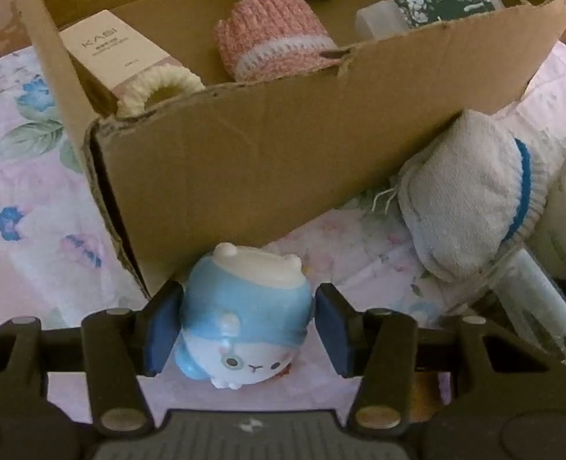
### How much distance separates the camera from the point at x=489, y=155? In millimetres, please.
About 178 millimetres

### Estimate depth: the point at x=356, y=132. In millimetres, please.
About 142 millimetres

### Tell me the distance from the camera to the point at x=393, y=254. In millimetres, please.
About 200 millimetres

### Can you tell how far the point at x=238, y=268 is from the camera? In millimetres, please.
About 134 millimetres

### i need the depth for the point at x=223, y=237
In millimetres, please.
About 155 millimetres

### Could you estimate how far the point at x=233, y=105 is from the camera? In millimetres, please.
About 94 millimetres

